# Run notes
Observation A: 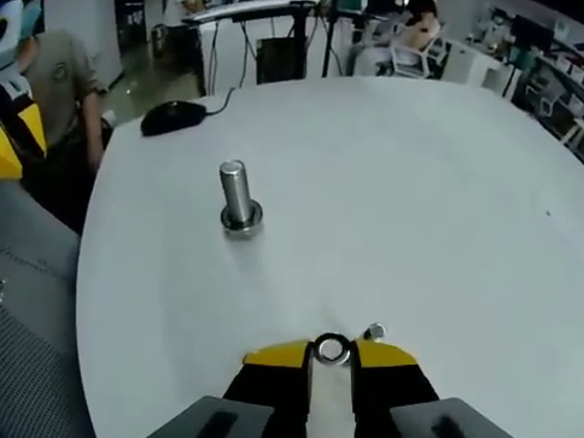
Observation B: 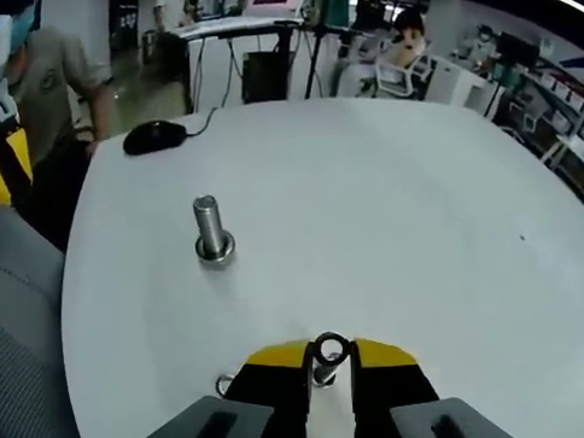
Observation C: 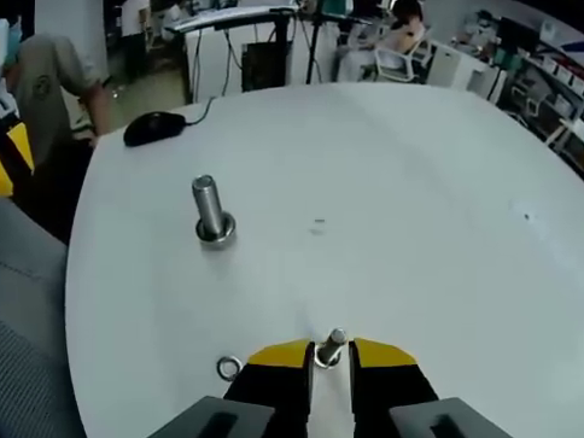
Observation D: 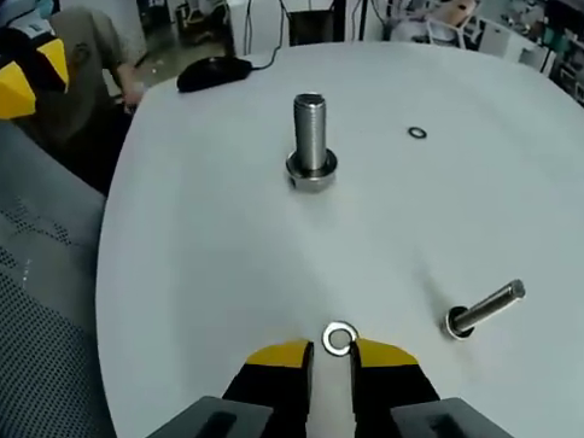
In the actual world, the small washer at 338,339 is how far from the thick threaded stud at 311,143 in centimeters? approximately 11.7 centimeters
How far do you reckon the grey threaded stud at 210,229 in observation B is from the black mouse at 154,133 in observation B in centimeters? approximately 25.9 centimeters
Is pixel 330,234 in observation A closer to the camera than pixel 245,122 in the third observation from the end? yes
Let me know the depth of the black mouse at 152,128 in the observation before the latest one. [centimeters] approximately 34.3 centimeters
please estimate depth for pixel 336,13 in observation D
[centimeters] approximately 56.1 centimeters
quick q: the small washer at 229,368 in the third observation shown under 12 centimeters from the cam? no
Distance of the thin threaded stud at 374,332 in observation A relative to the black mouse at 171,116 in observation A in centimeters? approximately 38.8 centimeters
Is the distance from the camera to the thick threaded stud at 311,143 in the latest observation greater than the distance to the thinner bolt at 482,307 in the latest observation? yes
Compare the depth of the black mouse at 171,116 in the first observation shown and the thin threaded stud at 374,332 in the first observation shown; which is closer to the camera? the thin threaded stud
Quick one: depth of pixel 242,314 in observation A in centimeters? approximately 17.5 centimeters
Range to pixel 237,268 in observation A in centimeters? approximately 20.0 centimeters
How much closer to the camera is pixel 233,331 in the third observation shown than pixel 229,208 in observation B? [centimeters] 10.2 centimeters
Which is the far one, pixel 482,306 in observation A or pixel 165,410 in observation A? pixel 482,306 in observation A
